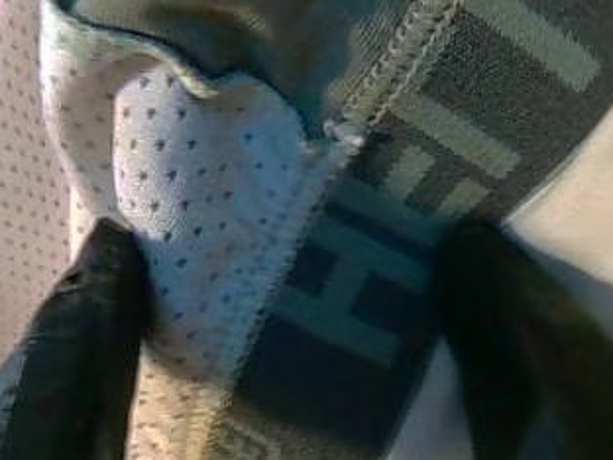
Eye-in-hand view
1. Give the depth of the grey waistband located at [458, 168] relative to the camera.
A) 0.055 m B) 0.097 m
B
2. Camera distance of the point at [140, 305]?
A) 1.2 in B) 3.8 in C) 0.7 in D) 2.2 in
B
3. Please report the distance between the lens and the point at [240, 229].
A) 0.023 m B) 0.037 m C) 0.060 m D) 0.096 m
D
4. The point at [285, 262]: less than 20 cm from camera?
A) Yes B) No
A
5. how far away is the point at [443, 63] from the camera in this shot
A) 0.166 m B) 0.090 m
B
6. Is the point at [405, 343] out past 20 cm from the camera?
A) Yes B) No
B
